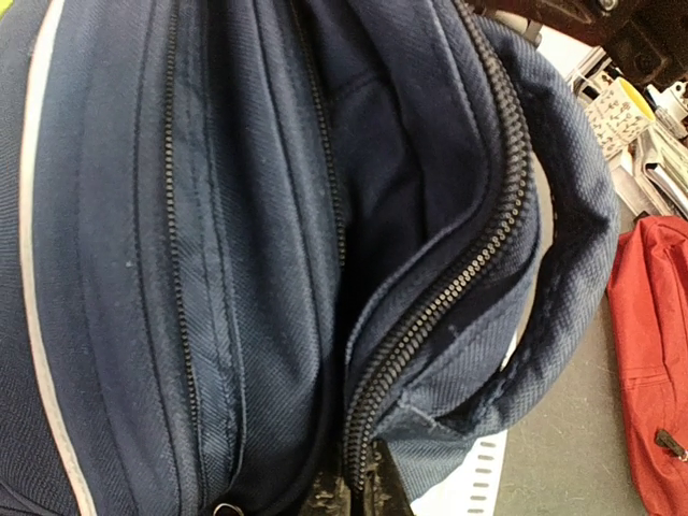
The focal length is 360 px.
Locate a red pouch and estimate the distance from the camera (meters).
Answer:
(650,355), 0.299 meters

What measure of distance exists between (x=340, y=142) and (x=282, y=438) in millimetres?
78

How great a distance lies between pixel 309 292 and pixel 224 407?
3.7 cm

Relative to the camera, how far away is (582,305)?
2.88 inches

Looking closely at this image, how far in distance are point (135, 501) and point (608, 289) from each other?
0.450 metres

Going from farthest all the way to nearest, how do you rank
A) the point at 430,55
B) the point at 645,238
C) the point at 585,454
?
the point at 645,238 > the point at 585,454 > the point at 430,55

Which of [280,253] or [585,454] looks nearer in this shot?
[280,253]

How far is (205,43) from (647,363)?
1.488ft

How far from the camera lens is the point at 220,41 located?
8.1 centimetres

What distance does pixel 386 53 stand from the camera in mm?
73

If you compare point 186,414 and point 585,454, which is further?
point 585,454

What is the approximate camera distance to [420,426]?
0.079 metres

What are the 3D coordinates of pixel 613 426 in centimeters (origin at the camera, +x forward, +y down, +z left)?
(29.4, 16.8, -27.9)

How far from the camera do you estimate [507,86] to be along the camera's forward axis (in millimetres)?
67

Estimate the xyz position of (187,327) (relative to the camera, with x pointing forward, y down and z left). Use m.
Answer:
(0.081, 0.014, 0.040)

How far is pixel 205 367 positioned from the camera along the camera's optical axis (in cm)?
8.2

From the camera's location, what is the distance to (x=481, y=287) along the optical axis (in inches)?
2.91

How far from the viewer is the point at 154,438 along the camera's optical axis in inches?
3.00
